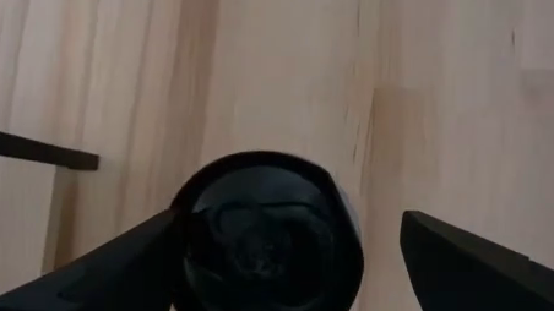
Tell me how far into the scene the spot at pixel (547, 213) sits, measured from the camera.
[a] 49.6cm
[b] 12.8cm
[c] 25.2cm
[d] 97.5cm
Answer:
c
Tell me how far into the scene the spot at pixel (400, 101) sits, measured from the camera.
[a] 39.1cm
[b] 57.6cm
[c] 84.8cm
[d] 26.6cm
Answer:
d
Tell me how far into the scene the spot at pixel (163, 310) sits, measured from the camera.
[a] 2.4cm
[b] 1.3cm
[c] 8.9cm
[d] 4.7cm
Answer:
c
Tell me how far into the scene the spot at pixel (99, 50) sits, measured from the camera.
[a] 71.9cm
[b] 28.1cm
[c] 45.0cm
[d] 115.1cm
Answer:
b
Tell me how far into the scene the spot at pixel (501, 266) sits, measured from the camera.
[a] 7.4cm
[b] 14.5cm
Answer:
a
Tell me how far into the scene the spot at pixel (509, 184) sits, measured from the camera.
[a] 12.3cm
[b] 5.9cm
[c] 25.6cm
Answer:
c
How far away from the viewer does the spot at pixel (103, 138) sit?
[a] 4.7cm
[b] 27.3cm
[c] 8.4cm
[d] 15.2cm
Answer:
b
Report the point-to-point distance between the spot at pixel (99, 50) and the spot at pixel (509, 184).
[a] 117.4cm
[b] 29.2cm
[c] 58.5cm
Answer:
b
